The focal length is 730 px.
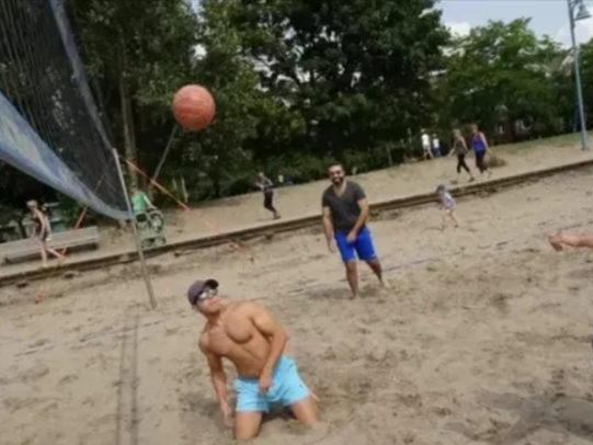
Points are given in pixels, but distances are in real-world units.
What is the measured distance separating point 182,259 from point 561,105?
30.0 metres

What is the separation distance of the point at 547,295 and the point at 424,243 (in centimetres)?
433

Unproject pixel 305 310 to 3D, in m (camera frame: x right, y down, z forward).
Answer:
(0.09, 0.90, 7.44)

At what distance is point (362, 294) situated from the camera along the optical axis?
25.5ft

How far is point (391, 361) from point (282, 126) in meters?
19.6

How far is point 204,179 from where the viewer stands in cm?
1949

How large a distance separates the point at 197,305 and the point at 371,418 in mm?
1208

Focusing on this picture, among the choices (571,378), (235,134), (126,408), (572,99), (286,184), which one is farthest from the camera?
(572,99)

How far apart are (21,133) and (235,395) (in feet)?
8.71

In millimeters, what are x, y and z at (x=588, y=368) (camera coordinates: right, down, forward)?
(1788, 898, 4493)

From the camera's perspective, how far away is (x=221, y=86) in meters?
17.6

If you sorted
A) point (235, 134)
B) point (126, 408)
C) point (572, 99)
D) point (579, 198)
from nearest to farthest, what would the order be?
point (126, 408) → point (579, 198) → point (235, 134) → point (572, 99)

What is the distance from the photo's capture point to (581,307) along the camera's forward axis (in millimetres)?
5874

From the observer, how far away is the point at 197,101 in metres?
12.7

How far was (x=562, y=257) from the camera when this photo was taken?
7802 millimetres

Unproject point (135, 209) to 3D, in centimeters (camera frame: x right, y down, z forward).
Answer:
(-279, -22, 1260)

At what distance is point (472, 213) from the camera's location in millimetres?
13162

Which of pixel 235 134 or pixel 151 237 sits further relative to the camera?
pixel 235 134

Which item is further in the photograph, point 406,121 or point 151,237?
point 406,121

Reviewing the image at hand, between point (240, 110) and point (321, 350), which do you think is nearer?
point (321, 350)

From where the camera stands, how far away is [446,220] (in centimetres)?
1269

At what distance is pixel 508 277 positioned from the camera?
290 inches

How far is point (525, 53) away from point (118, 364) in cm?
3407
